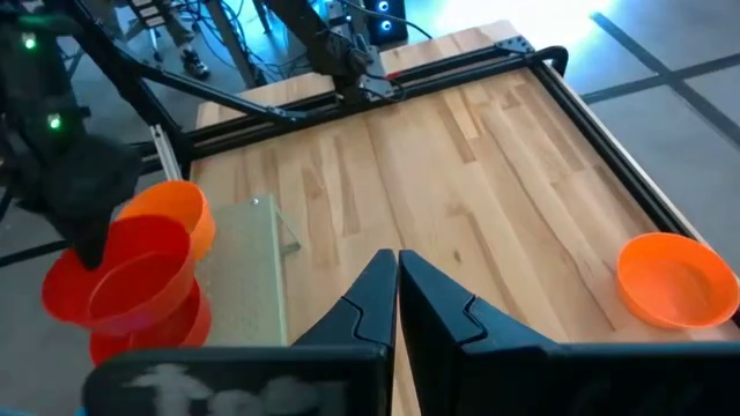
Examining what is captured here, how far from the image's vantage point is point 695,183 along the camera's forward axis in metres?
1.484

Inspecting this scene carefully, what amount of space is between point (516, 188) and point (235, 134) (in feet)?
1.846

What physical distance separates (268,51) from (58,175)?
7.924 feet

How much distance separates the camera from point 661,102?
1.755 m

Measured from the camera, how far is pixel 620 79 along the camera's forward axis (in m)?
1.894

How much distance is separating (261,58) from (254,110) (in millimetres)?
1917

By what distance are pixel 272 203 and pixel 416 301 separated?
17.30 inches

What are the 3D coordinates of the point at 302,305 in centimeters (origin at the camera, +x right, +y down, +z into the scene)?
(-9.7, 14.7, 55.3)

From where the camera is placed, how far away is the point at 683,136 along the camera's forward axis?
1.621m

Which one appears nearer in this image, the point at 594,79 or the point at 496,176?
the point at 496,176

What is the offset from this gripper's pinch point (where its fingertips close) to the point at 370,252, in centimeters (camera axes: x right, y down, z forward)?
(-0.8, 5.4, 47.5)

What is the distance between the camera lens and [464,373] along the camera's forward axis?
0.060 metres

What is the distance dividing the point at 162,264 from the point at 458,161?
1.566ft

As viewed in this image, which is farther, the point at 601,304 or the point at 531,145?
the point at 531,145

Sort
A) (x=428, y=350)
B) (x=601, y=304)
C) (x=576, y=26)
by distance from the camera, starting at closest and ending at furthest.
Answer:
1. (x=428, y=350)
2. (x=601, y=304)
3. (x=576, y=26)

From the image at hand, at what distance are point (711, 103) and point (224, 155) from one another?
2.103 metres

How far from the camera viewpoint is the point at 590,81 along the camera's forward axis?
6.308ft

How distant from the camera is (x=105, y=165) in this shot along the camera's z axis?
29.5 cm

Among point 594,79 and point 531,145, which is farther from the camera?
point 594,79

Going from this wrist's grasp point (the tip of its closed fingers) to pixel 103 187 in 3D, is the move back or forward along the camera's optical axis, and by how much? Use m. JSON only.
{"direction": "forward", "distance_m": 0.179}

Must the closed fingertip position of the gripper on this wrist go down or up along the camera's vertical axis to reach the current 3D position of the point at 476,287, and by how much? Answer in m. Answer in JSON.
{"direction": "down", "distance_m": 0.095}

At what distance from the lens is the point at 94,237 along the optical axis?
33.6 cm

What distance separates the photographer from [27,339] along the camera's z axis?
62.23 inches

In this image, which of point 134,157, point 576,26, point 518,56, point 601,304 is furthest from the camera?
point 576,26

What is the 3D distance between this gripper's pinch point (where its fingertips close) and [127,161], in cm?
29.0

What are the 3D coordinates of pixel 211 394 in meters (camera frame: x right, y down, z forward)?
(-0.015, 0.017, 0.035)

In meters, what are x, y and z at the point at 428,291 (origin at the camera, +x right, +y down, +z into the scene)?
(0.013, 0.018, 0.079)
